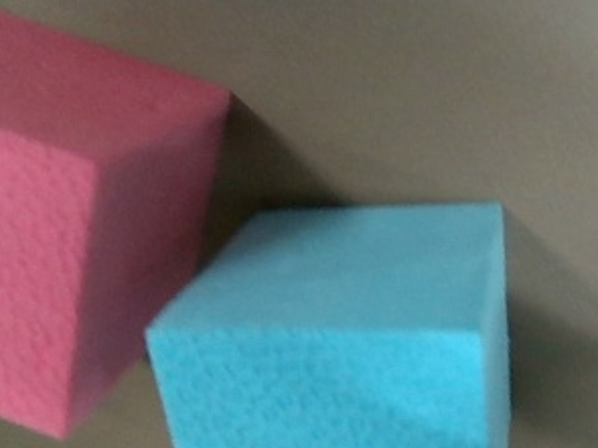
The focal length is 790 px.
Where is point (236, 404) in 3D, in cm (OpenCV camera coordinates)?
(-1.0, 3.1, 13.4)

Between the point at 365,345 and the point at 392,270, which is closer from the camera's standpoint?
the point at 365,345

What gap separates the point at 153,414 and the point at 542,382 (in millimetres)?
108

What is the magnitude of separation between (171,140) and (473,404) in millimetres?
77

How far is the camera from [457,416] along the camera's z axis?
12.2 centimetres

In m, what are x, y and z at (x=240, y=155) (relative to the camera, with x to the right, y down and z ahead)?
(-0.013, -0.016, 0.187)

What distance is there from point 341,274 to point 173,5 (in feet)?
0.244

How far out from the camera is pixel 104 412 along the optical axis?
0.746ft

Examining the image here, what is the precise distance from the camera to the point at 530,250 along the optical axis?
0.565 ft

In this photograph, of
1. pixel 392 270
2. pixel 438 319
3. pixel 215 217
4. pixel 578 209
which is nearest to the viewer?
pixel 438 319

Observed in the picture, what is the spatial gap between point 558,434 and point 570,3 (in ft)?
0.335

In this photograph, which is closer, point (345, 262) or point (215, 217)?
point (345, 262)

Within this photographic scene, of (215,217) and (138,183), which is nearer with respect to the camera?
(138,183)

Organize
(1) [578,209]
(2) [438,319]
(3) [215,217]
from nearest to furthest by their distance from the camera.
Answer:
1. (2) [438,319]
2. (1) [578,209]
3. (3) [215,217]

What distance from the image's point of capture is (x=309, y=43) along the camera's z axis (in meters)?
0.173

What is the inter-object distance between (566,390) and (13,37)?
14.7cm

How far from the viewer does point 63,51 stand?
0.586 ft

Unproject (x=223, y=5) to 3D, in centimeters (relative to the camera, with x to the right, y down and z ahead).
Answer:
(-1.5, -4.7, 17.6)

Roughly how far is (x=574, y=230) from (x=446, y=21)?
0.173 feet

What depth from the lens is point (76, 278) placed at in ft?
0.455

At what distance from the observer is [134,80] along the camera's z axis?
17.4cm

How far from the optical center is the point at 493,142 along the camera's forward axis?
0.167m

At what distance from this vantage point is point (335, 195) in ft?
0.600
